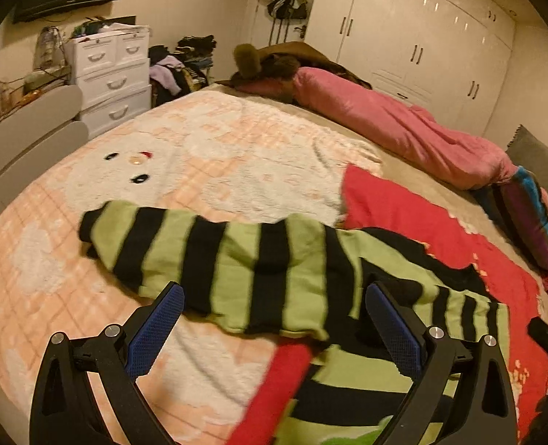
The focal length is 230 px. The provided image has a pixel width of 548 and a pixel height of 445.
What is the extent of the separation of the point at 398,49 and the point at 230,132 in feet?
7.851

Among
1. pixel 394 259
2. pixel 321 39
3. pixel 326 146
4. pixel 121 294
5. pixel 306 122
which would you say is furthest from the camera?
pixel 321 39

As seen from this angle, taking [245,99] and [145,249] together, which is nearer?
[145,249]

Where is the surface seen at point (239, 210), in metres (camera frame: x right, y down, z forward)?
(-0.051, -0.017, 0.331)

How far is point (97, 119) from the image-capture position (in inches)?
34.34

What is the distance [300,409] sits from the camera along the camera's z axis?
0.145 metres

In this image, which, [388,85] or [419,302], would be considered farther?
[388,85]

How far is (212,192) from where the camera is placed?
1.139ft

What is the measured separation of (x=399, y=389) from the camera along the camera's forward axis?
0.539ft

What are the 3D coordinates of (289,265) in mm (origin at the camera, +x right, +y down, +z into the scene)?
(18, 51, 263)

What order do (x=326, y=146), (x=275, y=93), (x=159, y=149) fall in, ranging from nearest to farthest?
(x=159, y=149), (x=326, y=146), (x=275, y=93)

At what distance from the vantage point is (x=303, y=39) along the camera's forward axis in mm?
1919

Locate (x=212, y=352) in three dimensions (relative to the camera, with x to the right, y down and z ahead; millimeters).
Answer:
(-60, 126, 187)

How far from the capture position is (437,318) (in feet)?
0.793

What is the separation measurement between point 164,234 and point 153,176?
0.169m

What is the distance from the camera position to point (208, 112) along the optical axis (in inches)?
23.18

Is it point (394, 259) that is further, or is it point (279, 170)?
point (279, 170)

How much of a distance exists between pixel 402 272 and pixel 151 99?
1.649 metres

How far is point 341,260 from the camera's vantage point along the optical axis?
261 mm

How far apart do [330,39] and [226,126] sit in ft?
7.289

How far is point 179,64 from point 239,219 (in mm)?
1573

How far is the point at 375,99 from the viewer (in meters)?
0.696

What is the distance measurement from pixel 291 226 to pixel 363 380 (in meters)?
0.196
